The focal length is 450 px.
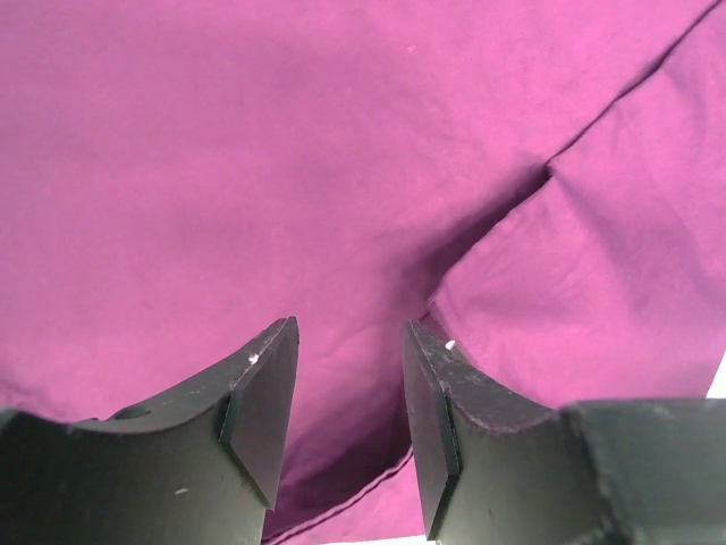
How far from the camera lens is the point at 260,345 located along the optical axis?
0.116m

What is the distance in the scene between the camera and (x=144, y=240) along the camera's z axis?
0.221 meters

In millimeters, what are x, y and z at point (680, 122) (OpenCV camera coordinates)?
(201, -100, 281)

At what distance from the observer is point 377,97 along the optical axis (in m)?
0.225

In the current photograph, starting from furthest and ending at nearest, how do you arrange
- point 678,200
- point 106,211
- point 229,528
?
point 678,200
point 106,211
point 229,528

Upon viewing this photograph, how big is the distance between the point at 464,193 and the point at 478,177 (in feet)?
0.039

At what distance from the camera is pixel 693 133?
11.27 inches

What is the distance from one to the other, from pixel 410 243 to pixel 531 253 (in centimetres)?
6.9

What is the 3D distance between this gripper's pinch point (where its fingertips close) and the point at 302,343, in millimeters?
126

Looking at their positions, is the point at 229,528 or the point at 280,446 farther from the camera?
the point at 280,446

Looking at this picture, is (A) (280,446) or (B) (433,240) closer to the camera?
(A) (280,446)

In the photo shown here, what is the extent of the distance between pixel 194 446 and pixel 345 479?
0.959 feet

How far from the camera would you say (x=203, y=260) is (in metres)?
0.234

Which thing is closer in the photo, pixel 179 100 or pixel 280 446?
pixel 280 446

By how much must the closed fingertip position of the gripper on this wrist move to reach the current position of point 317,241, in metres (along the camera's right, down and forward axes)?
(-0.021, -0.037, 0.097)

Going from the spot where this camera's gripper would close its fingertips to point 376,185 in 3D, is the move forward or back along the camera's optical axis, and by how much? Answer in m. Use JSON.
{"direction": "forward", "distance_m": 0.094}

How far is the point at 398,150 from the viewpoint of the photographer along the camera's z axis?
0.785ft

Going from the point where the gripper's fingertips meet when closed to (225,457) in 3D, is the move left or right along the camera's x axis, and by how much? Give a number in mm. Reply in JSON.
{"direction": "left", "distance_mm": 18}

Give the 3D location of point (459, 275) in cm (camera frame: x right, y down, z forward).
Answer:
(5.1, -0.2, 24.2)

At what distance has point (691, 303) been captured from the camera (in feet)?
0.977

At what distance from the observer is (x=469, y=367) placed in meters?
0.100

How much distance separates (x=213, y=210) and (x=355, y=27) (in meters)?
0.112

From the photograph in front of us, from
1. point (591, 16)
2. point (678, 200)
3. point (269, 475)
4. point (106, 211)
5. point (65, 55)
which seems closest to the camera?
point (269, 475)

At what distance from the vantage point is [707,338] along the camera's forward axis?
304 millimetres

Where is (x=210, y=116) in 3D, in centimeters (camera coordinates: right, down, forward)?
(-7.3, -7.6, 20.8)

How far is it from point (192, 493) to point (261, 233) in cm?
18.5

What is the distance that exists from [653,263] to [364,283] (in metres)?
0.193
